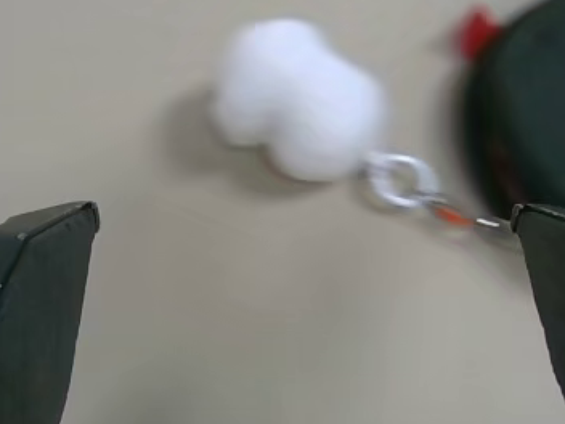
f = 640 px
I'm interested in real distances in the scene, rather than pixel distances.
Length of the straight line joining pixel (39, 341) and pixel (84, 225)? roughly 2.6 cm
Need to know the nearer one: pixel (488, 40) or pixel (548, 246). Pixel (548, 246) sits closer.
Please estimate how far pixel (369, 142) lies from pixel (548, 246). Just about 13.3 cm.
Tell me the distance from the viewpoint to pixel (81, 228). I'd estimate 9.5 cm.
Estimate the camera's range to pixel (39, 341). It's roughly 7.5 cm from the lens.
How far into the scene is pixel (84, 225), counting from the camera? It's 9.8 cm away.
